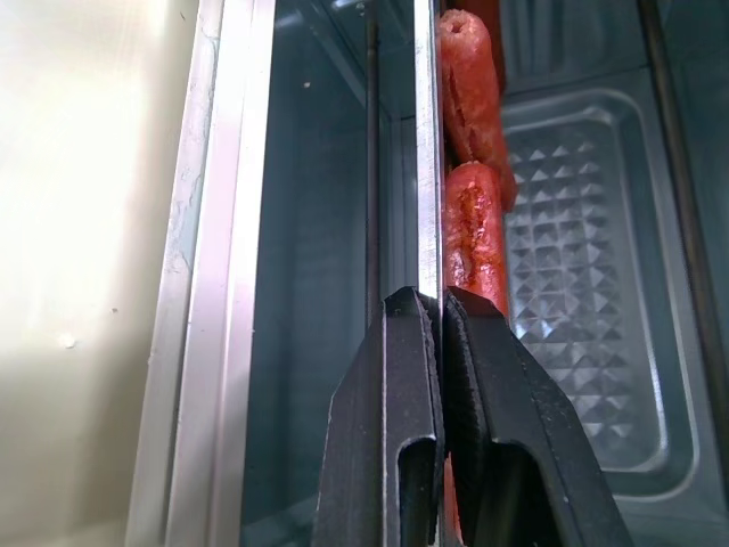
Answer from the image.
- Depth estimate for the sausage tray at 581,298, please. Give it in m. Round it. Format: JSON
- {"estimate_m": 0.25}
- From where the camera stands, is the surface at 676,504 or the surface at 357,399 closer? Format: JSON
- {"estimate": "surface at 357,399"}
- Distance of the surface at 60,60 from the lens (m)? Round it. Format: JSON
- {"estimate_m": 0.12}
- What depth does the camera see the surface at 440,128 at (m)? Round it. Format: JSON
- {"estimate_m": 0.11}
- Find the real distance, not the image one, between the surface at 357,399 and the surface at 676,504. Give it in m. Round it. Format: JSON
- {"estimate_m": 0.23}
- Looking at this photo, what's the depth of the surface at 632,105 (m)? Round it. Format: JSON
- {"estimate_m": 0.25}
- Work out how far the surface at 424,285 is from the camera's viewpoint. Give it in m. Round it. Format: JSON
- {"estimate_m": 0.09}
